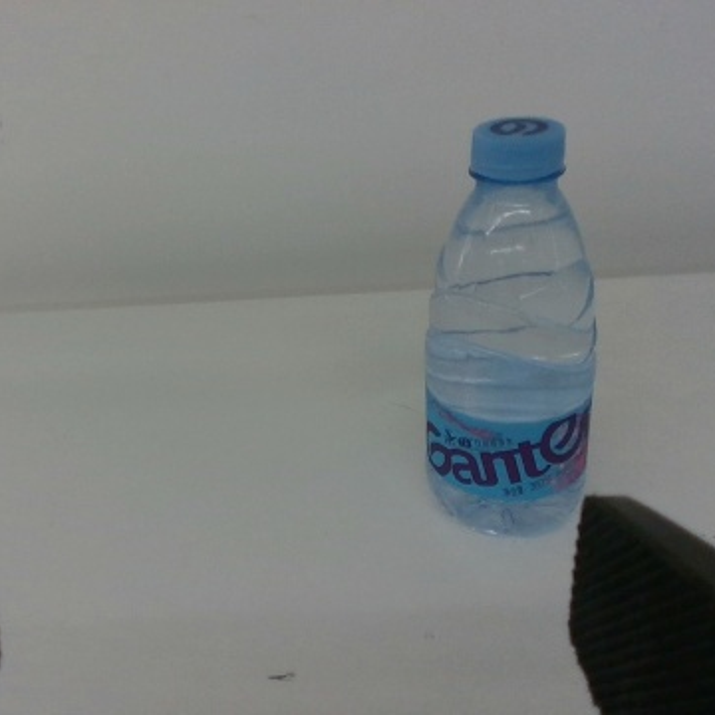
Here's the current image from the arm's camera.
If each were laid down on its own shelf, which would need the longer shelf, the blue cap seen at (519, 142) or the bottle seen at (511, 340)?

The bottle.

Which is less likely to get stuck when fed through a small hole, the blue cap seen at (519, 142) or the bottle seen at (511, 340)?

The blue cap.

